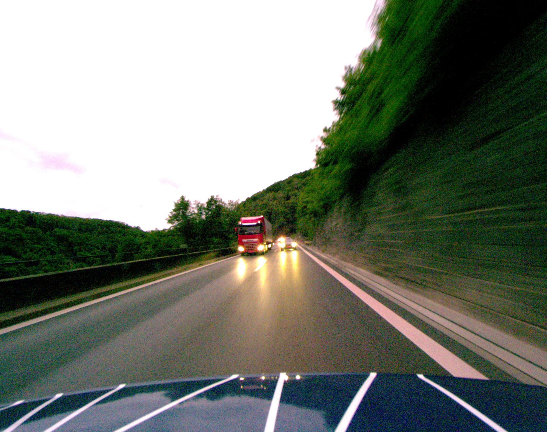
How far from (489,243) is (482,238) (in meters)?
0.19

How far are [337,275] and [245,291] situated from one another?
3976mm

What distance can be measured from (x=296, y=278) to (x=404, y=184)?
502 cm

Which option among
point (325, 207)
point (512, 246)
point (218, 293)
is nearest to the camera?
point (512, 246)

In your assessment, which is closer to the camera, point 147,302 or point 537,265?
point 537,265

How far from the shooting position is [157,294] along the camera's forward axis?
8701mm

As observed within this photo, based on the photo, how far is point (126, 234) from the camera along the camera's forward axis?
7855 cm

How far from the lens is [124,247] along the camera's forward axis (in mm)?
76280

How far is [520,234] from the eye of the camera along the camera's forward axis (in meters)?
3.69

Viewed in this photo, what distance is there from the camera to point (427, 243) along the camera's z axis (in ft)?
20.2

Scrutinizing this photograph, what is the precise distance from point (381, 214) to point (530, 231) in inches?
255

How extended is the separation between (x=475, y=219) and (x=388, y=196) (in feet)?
17.0

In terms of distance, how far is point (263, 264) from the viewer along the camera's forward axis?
17.0 meters

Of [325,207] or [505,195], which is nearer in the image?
[505,195]

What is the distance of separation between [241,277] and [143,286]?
3825mm

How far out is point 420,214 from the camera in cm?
694

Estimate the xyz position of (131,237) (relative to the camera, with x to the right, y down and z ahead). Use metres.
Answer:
(-39.88, 6.41, 76.65)

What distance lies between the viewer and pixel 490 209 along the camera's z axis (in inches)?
174

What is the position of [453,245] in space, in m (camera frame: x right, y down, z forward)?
(3.60, 0.59, 5.15)

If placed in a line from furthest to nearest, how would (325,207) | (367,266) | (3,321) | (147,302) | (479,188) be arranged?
(325,207)
(367,266)
(147,302)
(3,321)
(479,188)

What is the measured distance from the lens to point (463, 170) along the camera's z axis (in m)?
5.53

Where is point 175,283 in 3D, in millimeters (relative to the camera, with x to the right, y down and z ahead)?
(-3936, 2753, 10725)

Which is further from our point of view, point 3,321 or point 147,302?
point 147,302
